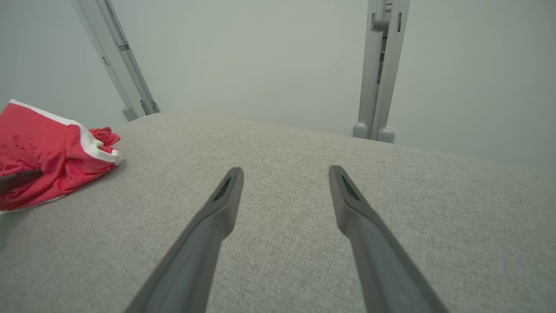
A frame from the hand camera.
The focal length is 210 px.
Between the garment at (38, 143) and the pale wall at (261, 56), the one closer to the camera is the garment.
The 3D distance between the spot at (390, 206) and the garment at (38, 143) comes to 41.8cm.
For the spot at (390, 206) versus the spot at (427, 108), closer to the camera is the spot at (390, 206).
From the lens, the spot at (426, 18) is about 40.5cm away.
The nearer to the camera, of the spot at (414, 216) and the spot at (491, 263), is the spot at (491, 263).
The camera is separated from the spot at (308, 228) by 18.8cm.
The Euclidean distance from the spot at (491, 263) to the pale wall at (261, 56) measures 65.7cm.
